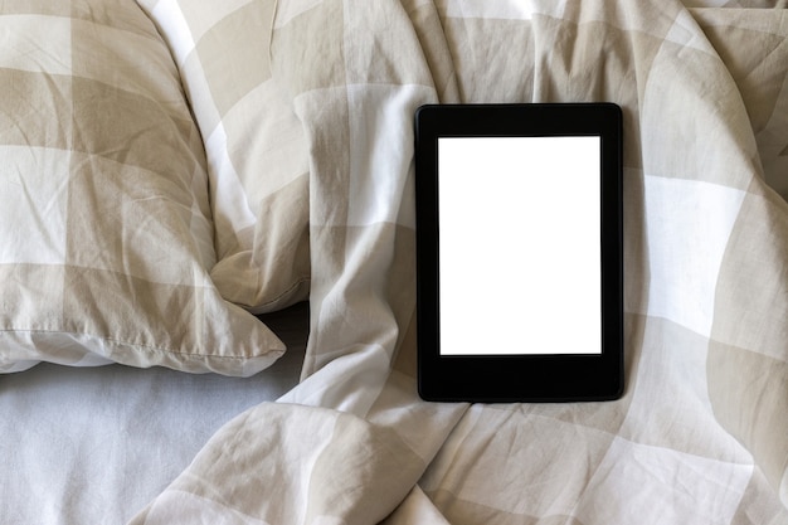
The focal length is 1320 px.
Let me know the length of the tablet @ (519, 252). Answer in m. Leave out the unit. 0.168
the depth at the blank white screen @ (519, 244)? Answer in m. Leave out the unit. 0.755
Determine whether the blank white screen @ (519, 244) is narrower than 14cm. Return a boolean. true
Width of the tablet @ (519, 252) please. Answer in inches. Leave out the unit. 4.5
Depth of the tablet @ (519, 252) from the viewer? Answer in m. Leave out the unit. 0.755
